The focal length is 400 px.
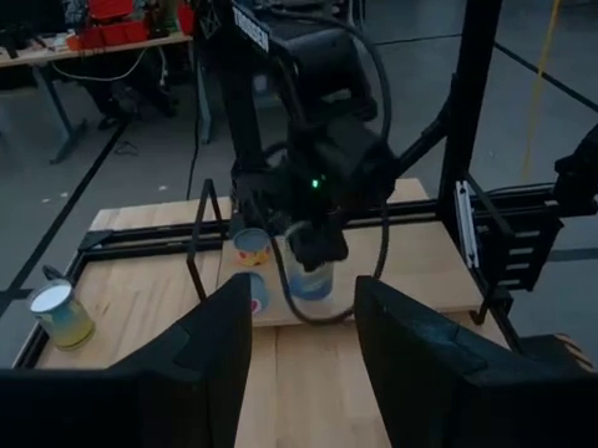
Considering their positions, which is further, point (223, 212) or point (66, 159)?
point (66, 159)

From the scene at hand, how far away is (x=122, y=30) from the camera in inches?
103.73

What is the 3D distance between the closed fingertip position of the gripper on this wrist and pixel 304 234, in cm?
31.7

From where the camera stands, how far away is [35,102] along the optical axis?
13.742ft

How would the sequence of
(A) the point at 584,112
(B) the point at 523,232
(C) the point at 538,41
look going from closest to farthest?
1. (B) the point at 523,232
2. (A) the point at 584,112
3. (C) the point at 538,41

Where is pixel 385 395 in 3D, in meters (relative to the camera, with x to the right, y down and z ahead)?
(0.018, 0.037, 0.087)

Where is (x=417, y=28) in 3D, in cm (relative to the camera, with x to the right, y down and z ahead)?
(132.8, -220.6, 462.1)

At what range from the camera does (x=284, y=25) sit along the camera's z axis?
0.392m

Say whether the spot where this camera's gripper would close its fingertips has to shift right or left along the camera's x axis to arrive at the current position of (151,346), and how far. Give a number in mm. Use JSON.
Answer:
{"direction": "left", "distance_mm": 28}

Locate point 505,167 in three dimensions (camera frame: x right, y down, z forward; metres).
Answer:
(1.249, -0.344, 2.528)

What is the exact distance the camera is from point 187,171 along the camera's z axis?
280.0 cm

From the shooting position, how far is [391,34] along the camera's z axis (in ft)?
14.947

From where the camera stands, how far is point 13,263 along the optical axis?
7.084 ft

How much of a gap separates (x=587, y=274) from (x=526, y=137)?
4.248 ft

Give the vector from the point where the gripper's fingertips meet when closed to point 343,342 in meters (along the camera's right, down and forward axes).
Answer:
(0.062, 0.160, 0.503)

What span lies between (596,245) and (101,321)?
2132mm

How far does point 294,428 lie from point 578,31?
5.340 metres

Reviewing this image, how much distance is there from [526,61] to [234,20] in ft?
13.492

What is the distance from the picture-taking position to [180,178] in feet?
8.964

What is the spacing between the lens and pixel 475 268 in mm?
701

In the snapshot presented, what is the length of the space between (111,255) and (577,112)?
3348 millimetres

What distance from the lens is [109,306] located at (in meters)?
0.703

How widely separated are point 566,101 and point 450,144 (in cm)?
312.3

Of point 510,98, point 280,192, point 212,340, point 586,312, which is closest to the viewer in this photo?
point 212,340

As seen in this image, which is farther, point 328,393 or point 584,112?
point 584,112

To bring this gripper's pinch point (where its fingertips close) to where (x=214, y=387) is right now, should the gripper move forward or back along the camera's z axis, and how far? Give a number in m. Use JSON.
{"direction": "back", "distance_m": 0.047}

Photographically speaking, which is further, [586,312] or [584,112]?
[584,112]
